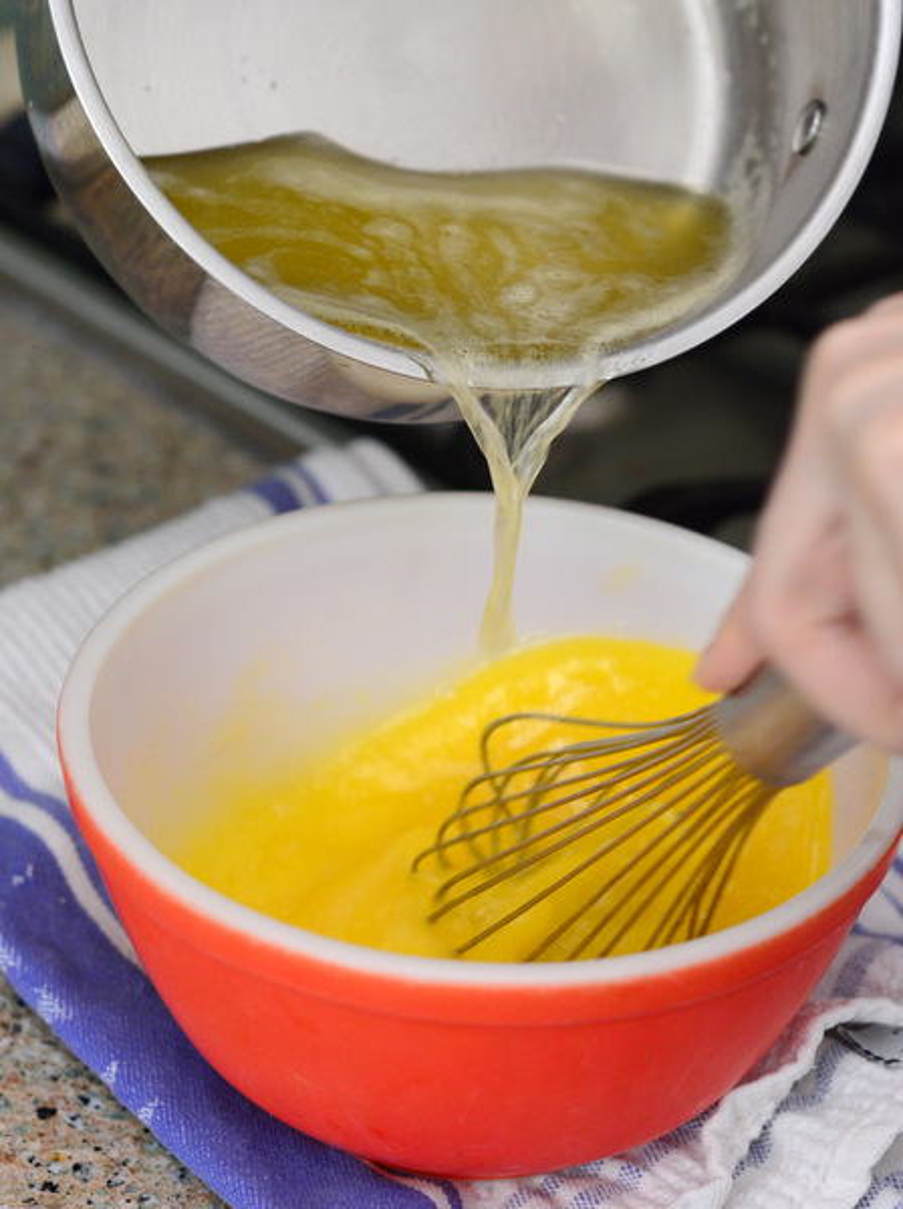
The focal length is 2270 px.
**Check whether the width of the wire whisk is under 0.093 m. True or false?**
True

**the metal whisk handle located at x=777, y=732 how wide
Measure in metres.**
0.030 m

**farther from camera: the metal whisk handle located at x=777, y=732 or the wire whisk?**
The wire whisk

